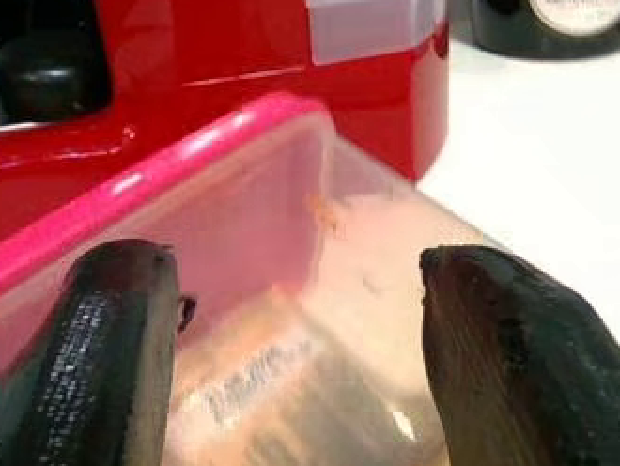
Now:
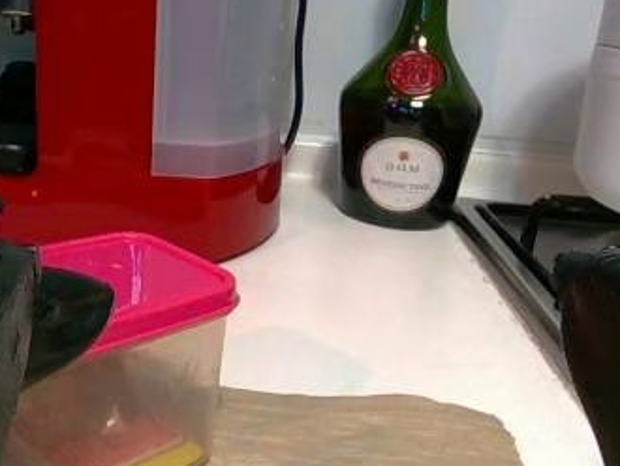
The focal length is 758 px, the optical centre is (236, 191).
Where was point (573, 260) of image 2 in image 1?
on the gripper
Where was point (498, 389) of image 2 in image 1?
out of view
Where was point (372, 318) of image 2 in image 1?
out of view
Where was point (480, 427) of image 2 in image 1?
out of view
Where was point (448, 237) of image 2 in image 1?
out of view
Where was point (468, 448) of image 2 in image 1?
out of view
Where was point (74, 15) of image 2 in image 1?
out of view
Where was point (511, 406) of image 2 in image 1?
out of view
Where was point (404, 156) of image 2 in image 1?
out of view
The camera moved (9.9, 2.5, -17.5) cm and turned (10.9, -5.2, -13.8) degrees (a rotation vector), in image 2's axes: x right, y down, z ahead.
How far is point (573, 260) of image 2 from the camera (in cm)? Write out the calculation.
Match in image 1: it moves with the camera, so can't triangulate
Estimated depth ≈ 9.6 cm
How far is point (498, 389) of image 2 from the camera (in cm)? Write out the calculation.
Match in image 1: out of view, so can't triangulate
Estimated depth ≈ 32.4 cm
